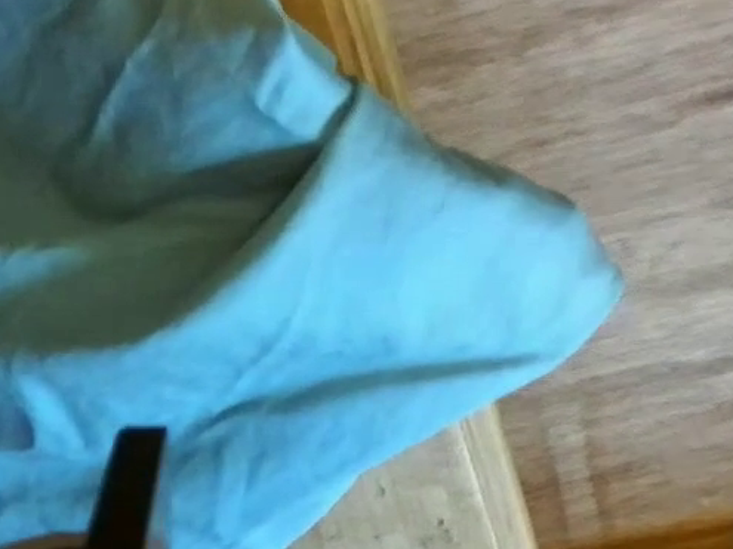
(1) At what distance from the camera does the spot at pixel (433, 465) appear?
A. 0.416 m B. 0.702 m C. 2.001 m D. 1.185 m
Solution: A
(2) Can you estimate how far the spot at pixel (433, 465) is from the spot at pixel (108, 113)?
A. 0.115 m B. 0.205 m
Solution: B
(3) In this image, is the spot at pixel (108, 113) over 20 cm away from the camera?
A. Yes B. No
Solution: A
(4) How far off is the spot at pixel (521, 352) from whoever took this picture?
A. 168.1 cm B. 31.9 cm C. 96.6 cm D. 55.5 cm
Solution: B
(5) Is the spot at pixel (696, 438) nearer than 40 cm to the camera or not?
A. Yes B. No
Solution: B
